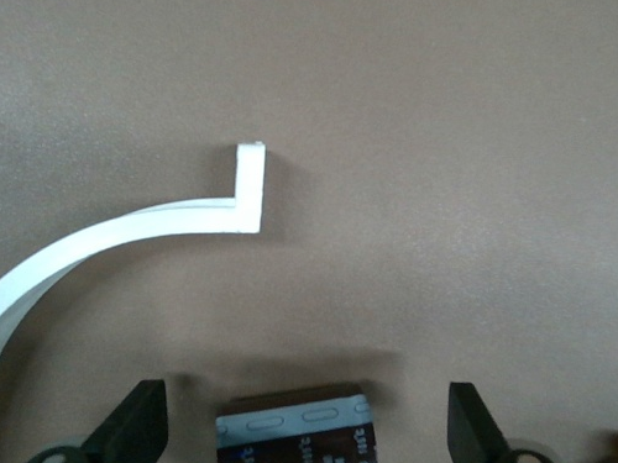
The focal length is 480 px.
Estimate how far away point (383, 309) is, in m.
0.164
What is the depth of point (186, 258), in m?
0.151
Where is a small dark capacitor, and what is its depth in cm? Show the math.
Location: (296, 448)
Opposite edges: (217, 456), (374, 433)
Size in the image = √((374 - 217)² + (456 - 433)²) = 159 px
Physical size ≈ 4.5 cm
Distance = focal length × physical size / size in the image = 480 × 4.5 / 159 = 13.6 cm
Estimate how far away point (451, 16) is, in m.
0.166
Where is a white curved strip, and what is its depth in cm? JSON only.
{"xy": [99, 236], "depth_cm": 12.7}
